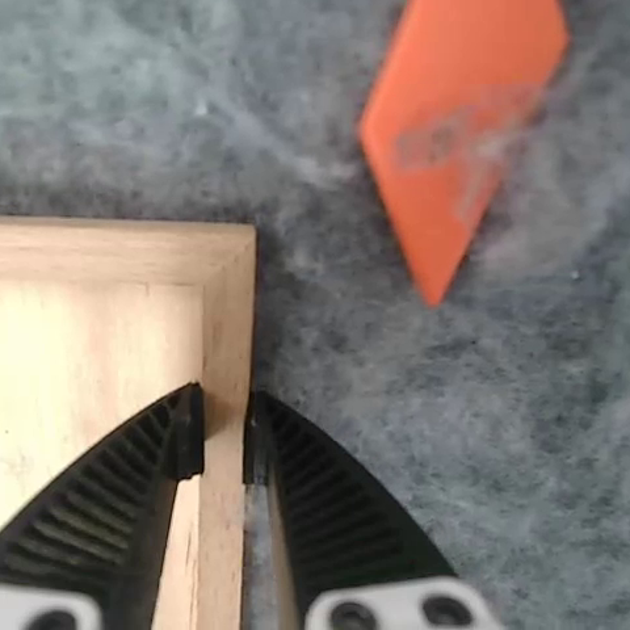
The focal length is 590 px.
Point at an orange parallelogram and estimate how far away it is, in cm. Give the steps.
Location: (465, 112)
Endpoints: (370, 93), (507, 158)
Size in pixels = sqrt((507 - 370)^2 + (158 - 93)^2) = 152 px
Actual size ≈ 2.6 cm
Distance from the camera = focal length * actual size / size in pixels = 590 * 2.6 / 152 = 10.1 cm
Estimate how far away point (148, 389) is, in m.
0.122
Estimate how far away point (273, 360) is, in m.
0.123
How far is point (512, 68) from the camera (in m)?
0.097
